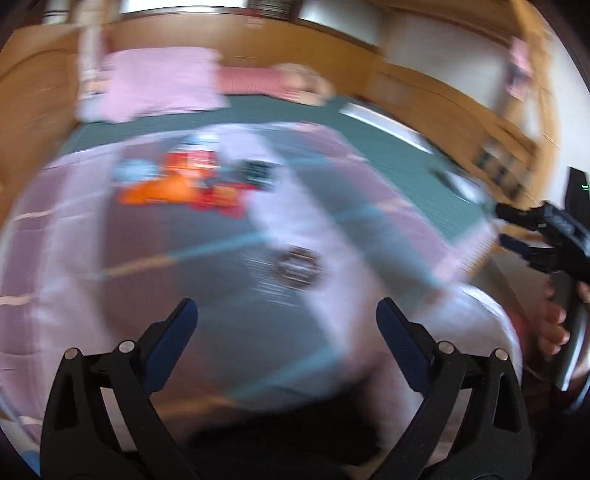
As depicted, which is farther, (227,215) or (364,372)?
(227,215)

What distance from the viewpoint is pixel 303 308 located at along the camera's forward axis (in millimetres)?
292

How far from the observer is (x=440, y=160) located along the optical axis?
1.014 metres

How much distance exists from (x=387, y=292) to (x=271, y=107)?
0.864 m

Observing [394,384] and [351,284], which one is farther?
[351,284]

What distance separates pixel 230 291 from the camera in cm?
28.6

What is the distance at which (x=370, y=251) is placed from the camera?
0.390 metres

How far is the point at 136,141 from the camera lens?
0.491m

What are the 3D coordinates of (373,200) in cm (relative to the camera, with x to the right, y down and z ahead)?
(20.8, -8.8, 50.8)

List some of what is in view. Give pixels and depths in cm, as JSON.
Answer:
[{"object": "blanket", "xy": [184, 266], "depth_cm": 29.3}]

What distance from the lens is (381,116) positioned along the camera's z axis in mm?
1263

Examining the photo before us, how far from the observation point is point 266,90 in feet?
3.089

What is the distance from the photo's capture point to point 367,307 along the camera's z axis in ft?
1.025

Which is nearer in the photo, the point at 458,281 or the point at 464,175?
the point at 458,281

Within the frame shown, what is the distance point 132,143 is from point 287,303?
1.900 feet

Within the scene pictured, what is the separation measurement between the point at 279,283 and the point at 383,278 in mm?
181

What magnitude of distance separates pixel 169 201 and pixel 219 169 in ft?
0.503

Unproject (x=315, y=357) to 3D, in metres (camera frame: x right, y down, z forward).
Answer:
(0.036, 0.148, 0.251)
